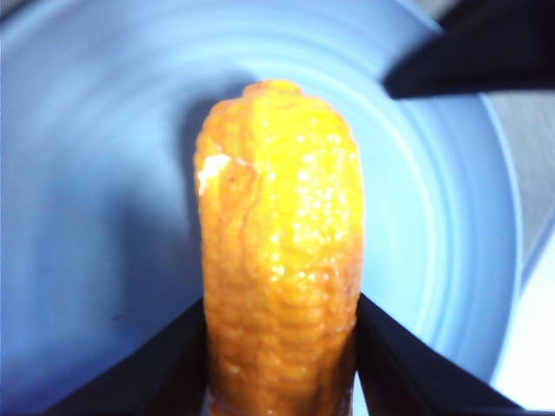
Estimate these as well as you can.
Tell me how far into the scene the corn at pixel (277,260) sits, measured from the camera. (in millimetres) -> 88 mm
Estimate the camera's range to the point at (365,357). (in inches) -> 4.0 in
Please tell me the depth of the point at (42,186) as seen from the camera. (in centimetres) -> 11.2 cm
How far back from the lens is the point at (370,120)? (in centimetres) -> 16.4 cm
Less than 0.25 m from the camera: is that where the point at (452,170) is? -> yes
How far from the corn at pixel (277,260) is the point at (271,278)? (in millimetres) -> 4 mm
